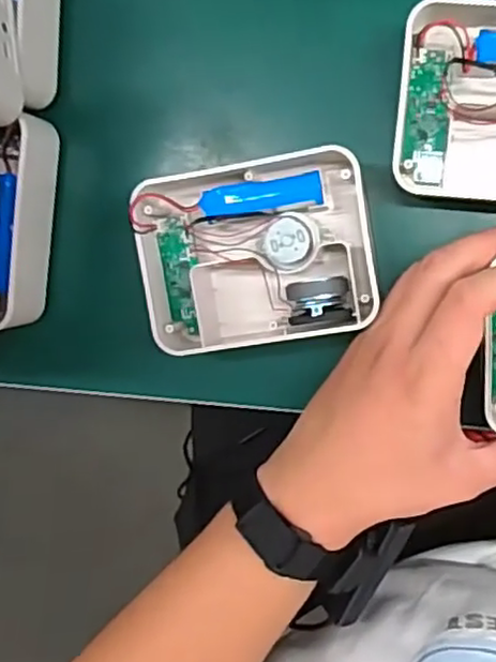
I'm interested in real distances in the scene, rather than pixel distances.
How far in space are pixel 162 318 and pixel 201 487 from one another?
241 millimetres

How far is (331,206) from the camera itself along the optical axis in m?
0.409

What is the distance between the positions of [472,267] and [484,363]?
0.053 m

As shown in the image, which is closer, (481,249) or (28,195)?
(481,249)

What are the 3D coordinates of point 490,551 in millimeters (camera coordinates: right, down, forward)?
(168, 152, 476)

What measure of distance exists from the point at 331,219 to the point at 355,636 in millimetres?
248

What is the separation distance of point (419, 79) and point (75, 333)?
28.4 cm

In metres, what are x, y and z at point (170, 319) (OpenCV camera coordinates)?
(-0.044, -0.007, 0.421)

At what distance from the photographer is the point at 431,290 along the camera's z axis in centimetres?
34.4

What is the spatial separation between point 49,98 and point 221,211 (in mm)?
130

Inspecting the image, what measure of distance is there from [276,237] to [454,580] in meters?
0.242

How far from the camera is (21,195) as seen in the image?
414mm

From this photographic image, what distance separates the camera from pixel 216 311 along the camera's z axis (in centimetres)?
42.8

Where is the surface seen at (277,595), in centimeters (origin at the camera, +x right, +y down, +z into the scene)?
(1.8, 14.5, 39.0)

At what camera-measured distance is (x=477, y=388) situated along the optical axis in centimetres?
36.5

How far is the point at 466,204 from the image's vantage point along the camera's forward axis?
1.211ft

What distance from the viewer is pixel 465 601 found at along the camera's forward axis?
413 mm

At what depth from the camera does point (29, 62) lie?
1.351 feet

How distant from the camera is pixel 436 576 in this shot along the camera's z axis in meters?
0.444
